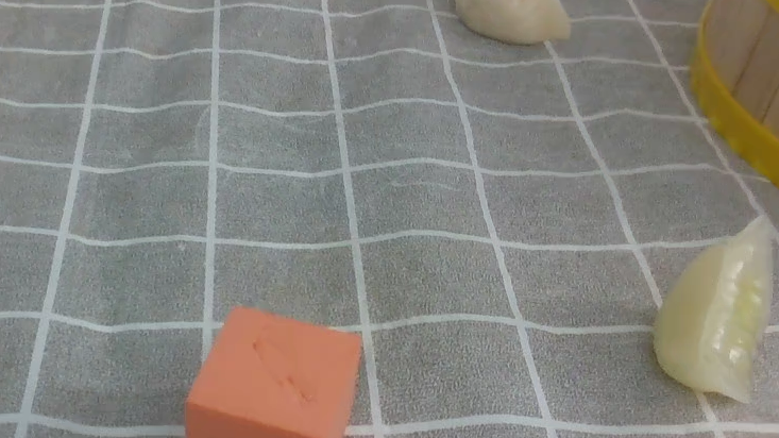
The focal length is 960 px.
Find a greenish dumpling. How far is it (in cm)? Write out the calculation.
Location: (717, 329)
Edge pixels: (668, 291), (767, 313)
Size in the image = sqrt((767 - 668)**2 + (313 - 291)**2) = 101 px
Real size ~ 2.9 cm
Depth = focal length * real size / size in the image = 960 * 2.9 / 101 = 27.6 cm
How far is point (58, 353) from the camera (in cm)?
27.2
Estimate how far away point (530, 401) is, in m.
0.271
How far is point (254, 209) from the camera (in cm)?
32.4
